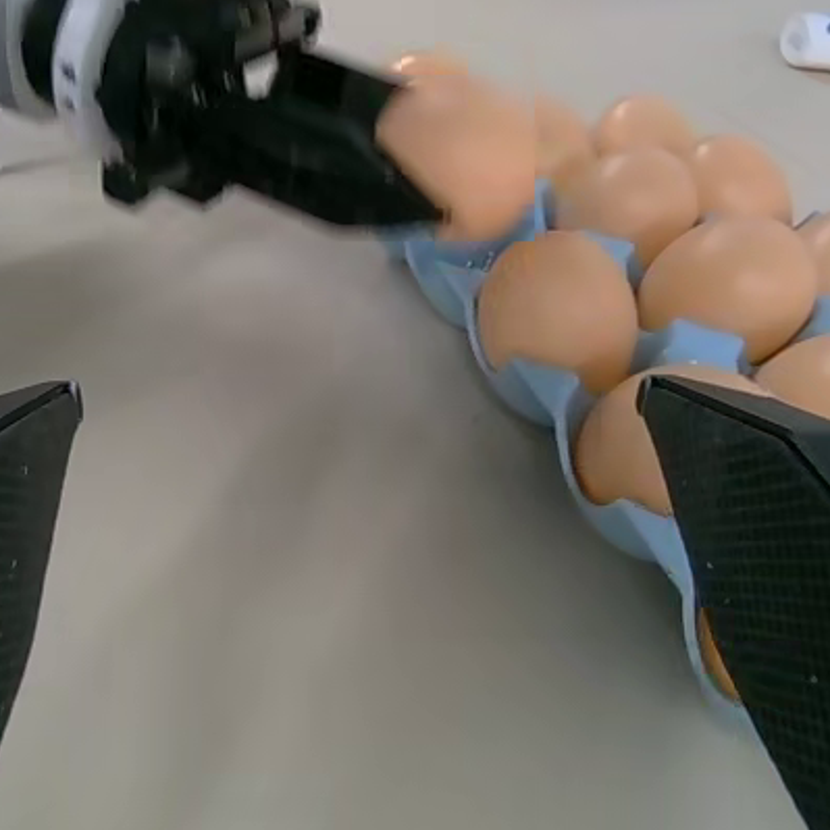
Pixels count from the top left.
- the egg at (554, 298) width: 4 cm
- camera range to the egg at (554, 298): 21 cm
